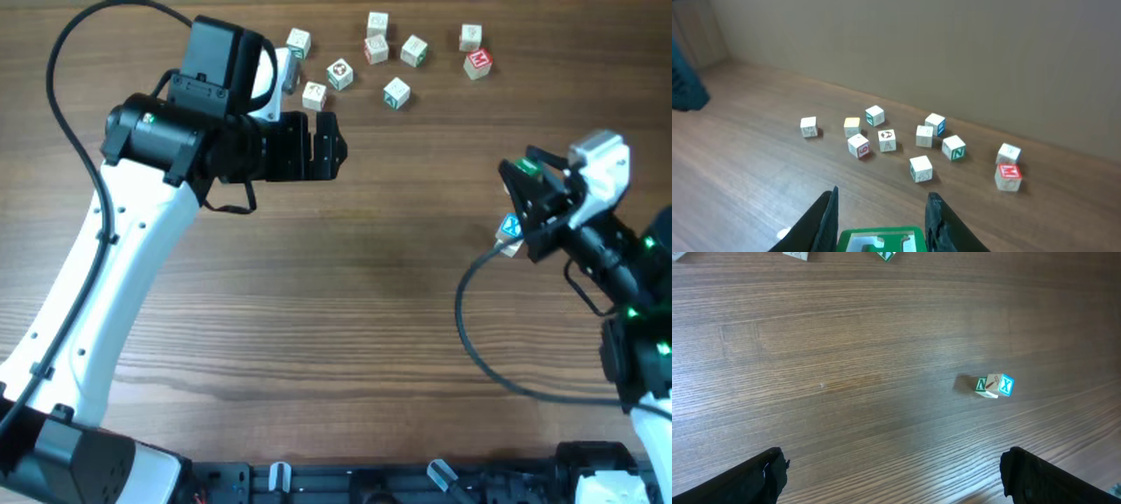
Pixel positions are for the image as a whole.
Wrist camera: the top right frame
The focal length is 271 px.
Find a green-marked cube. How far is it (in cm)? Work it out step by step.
Position in the image: (879, 243)
Edge pixels: (838, 241), (923, 241)
Span in pixels = 923 - 838 = 85 px
True span ~ 2.7 cm
Distance from the camera = focal length * true span / span in pixels = 271 * 2.7 / 85 = 8.6 cm
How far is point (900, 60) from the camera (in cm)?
59.9
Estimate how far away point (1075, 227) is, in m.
0.374
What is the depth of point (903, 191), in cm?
44.1
